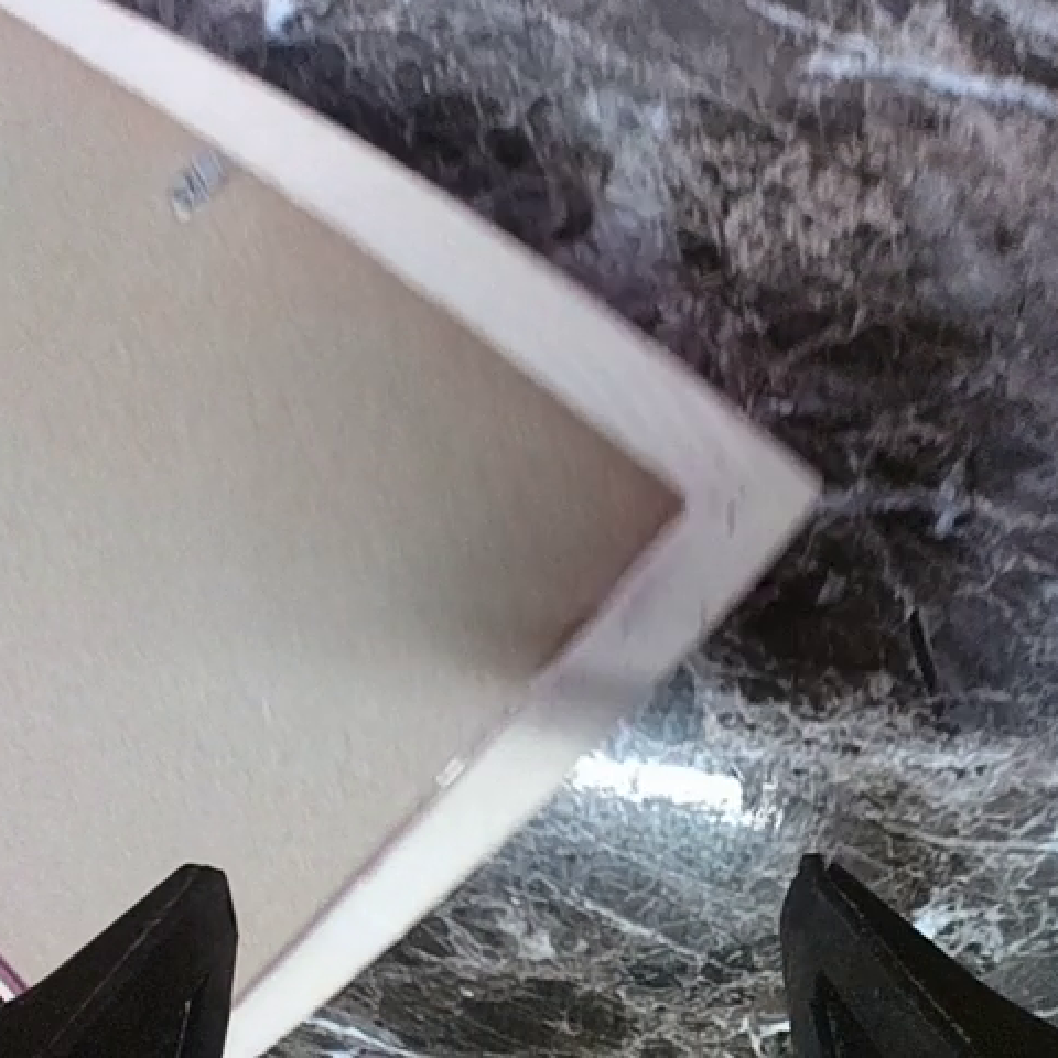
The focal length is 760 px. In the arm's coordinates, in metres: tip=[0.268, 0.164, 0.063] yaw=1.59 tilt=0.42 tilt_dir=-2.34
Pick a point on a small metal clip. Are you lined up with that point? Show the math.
Small metal clip: at (206, 175)
Going straight down, the gripper lands at: (585, 765)
Error right in the picture ≈ -0.084 m
Error up in the picture ≈ 0.122 m
Picture right, in the arm's axes = (cos(yaw), sin(yaw)) = (cos(1.59), sin(1.59)) = (-0.019, 1.000)
Picture up, in the arm's axes = (-sin(yaw), cos(yaw)) = (-1.000, -0.019)
Move = error right × picture right + error up × picture up = -0.084 × (-0.019, 1.000) + 0.122 × (-1.000, -0.019) = (-0.120, -0.086) m
Goal = tip + move = (0.268, 0.164) + (-0.120, -0.086) = (0.148, 0.078) m
Distance to move = √((-0.120)² + (-0.086)²) = 0.148 m
Lined up (within 0.02 m)? 0.148 ≥ 0.02, so no
